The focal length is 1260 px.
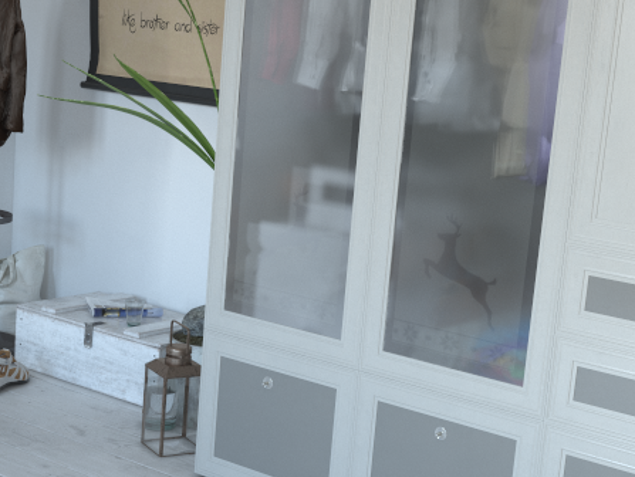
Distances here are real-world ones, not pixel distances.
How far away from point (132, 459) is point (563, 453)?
1.25m

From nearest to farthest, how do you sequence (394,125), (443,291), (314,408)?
(394,125) → (314,408) → (443,291)

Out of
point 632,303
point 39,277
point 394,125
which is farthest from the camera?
point 39,277

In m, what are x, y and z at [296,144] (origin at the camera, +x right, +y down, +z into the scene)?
(-0.10, -0.44, 5.96)

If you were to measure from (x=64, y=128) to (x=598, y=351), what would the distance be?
2542mm

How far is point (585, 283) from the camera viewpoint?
252cm

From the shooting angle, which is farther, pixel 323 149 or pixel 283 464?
pixel 323 149

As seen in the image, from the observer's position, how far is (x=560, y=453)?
102 inches

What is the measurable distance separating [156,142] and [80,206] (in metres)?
0.44

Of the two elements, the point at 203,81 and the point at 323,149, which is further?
the point at 323,149

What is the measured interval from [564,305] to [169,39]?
202 centimetres

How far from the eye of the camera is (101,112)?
4.39 metres

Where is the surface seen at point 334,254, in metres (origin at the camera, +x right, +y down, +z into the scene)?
(0.08, 0.07, 5.60)

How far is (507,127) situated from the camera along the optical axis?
5.04 m

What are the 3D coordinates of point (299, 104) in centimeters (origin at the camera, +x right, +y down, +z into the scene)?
(-8, -58, 551)

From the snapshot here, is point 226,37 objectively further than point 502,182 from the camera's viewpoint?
No

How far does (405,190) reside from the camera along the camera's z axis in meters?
5.73

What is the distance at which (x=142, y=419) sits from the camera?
345 cm

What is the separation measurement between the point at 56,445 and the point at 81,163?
135cm

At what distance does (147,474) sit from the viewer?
10.6ft

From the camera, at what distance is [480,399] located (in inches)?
106

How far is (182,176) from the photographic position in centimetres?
418
